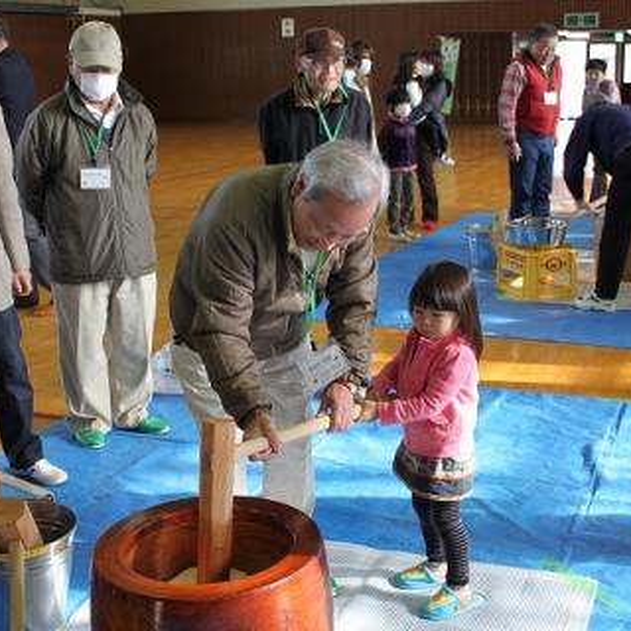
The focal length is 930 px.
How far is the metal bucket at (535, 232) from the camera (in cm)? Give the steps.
Endpoints: (504, 232), (566, 232)
Physical size ≈ 34.5 cm
Apparent size = 566 - 504 = 62 px
Depth = focal length * physical size / apparent size = 930 * 34.5 / 62 = 517.5 cm
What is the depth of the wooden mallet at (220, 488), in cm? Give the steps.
Endpoints: (223, 418), (223, 580)
Physical size ≈ 25.8 cm
Apparent size = 580 - 418 = 162 px
Depth = focal length * physical size / apparent size = 930 * 25.8 / 162 = 148.1 cm
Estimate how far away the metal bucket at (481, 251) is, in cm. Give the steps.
Endpoints: (479, 222), (483, 272)
Physical size ≈ 30.9 cm
Apparent size = sqrt((483 - 479)^2 + (272 - 222)^2) = 50 px
Depth = focal length * physical size / apparent size = 930 * 30.9 / 50 = 574.7 cm
